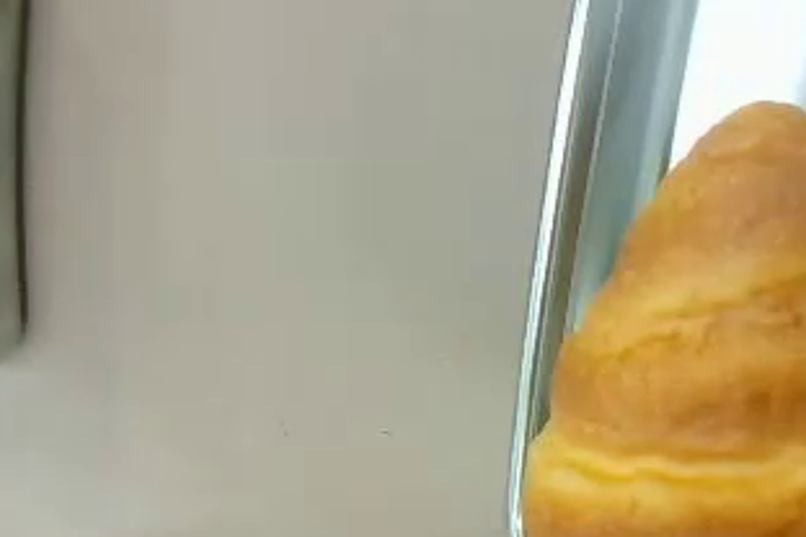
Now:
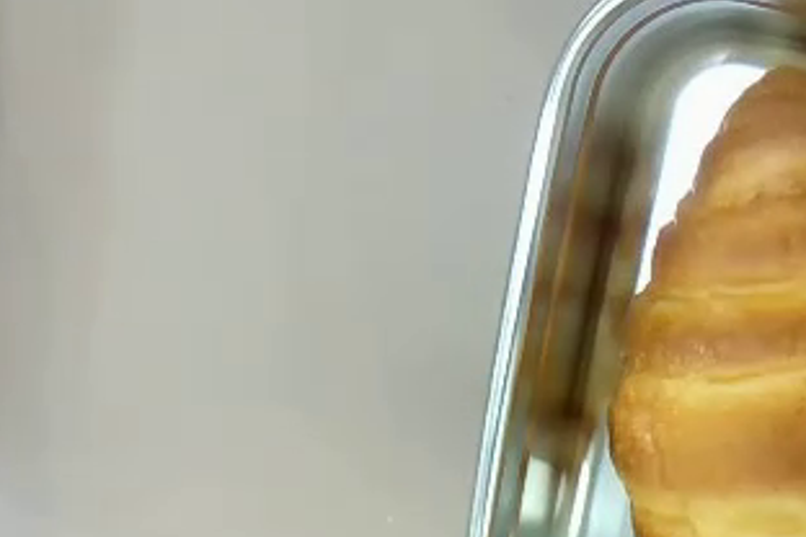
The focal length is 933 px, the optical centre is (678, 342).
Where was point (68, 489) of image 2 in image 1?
[130, 364]
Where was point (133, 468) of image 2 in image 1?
[195, 336]
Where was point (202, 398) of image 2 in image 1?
[263, 260]
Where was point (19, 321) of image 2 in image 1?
[81, 205]
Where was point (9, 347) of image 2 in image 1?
[71, 231]
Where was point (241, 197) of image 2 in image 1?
[299, 65]
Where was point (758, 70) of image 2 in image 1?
out of view
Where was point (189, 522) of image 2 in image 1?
[251, 384]
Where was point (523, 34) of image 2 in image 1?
out of view
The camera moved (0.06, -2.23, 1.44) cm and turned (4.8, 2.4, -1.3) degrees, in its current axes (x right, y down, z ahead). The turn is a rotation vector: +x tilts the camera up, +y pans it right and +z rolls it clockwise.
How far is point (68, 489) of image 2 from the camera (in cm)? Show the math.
Match in image 1: (130, 364)
Lens distortion: too large to triangulate
Depth ≈ 26.0 cm
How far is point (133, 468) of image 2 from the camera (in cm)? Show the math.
Match in image 1: (195, 336)
Lens distortion: too large to triangulate
Depth ≈ 25.4 cm
